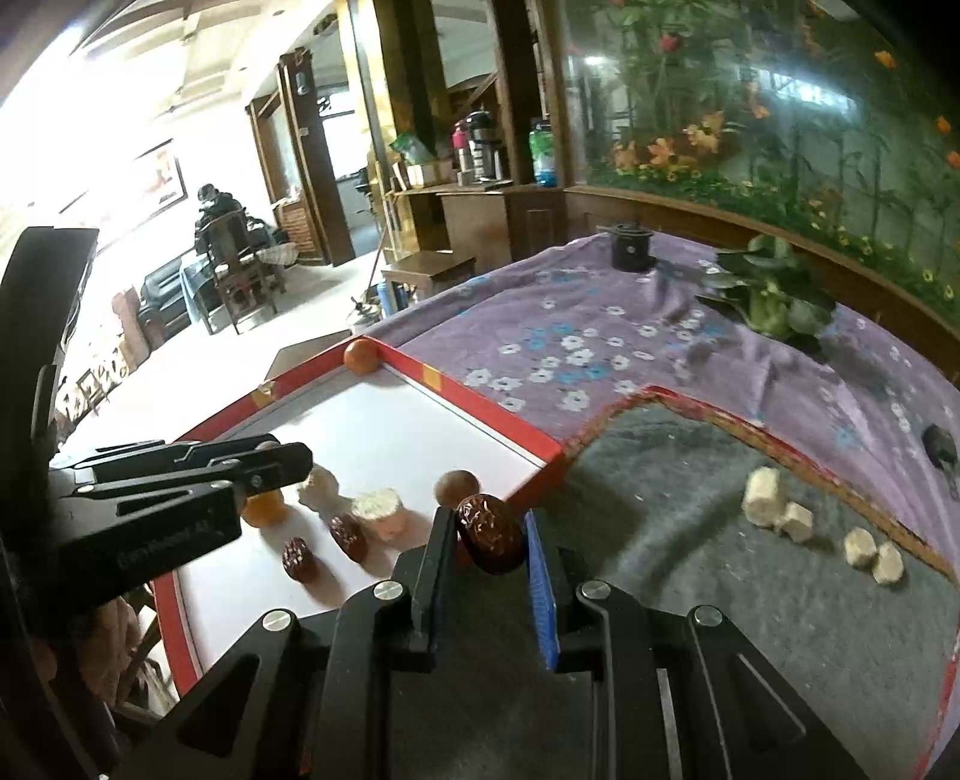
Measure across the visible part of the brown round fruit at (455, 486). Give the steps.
Actual size ~ 2.5 cm
Edge pixels: (436, 500), (473, 475)
Apparent size = sqrt((473 - 436)**2 + (500 - 475)**2) = 45 px
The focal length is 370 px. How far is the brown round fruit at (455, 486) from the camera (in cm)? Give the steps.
Distance from the camera = focal length * actual size / apparent size = 370 * 2.5 / 45 = 20.6 cm
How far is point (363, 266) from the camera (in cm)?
309.5
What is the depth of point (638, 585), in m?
0.170
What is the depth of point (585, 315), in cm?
39.0
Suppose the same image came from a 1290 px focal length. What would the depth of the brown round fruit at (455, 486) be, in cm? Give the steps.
Distance from the camera = focal length * actual size / apparent size = 1290 * 2.5 / 45 = 71.7 cm
